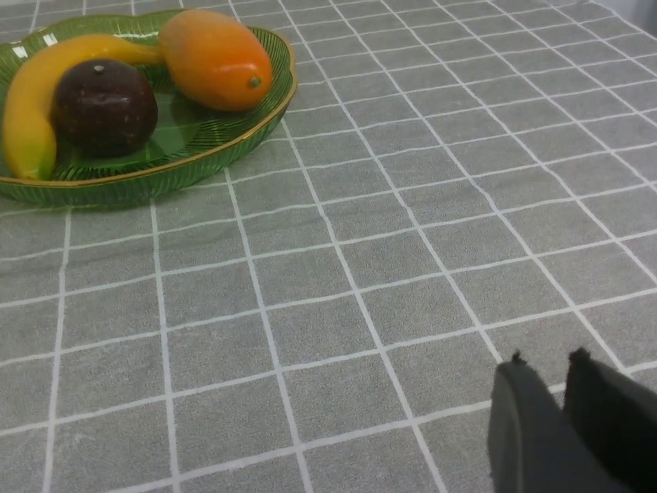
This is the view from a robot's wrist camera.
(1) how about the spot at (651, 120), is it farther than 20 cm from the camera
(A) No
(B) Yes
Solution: B
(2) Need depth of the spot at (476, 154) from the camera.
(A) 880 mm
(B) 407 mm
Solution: B
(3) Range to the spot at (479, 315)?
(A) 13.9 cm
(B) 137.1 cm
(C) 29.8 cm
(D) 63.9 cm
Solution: C
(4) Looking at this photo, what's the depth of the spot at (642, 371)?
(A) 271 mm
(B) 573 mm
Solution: A
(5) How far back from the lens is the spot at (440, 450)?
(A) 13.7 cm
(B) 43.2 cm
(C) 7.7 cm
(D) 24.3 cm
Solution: D
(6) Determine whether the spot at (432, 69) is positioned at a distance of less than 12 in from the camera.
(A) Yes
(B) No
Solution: B
